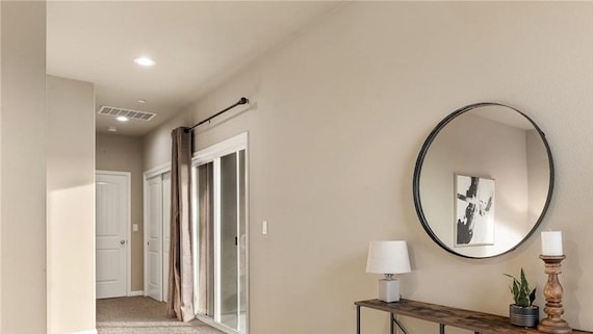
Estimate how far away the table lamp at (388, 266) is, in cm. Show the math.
Edges: (388, 240), (388, 302)
Real size ≈ 34.3 cm
Size in pixels = 302 - 240 = 62 px
Focal length ≈ 430 px
Distance = focal length × real size / size in pixels = 430 × 34.3 / 62 = 237.9 cm
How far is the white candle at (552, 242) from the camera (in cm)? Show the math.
Edges: (552, 230), (552, 256)
Real size ≈ 10.0 cm
Size in pixels = 256 - 230 = 26 px
Distance = focal length × real size / size in pixels = 430 × 10.0 / 26 = 165.4 cm
